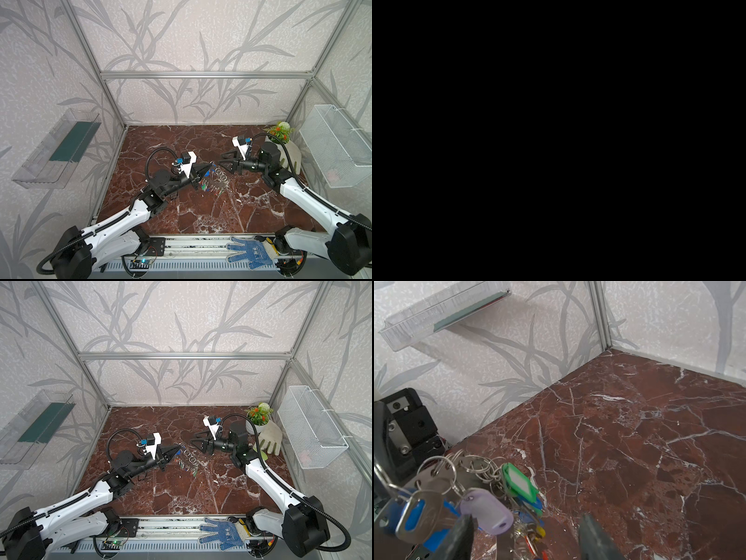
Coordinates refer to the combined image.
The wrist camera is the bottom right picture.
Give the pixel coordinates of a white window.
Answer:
[519, 482]

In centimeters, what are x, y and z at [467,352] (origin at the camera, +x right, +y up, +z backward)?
(-31.3, 21.6, -64.2)

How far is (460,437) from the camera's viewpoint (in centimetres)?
76.2

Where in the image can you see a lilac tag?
(488, 512)

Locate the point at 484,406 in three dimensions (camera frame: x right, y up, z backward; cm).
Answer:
(-29.2, 5.0, -75.5)

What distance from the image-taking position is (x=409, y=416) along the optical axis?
0.169m

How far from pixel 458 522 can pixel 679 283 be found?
0.653 meters

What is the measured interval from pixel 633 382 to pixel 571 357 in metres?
0.300

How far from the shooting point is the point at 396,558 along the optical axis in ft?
0.344

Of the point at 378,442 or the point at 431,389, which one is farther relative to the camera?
the point at 431,389

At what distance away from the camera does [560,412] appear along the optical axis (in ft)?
2.064

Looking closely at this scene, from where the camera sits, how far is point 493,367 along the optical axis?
2.325 feet

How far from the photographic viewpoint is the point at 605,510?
0.394m

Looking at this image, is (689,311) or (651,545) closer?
(651,545)

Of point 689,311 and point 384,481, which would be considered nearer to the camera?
point 384,481

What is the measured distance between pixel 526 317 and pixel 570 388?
27.7 centimetres

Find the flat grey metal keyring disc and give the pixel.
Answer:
[376, 533]

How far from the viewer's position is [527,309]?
0.678 m

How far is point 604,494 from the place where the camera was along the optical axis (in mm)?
417

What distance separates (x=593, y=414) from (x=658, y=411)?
0.472 feet
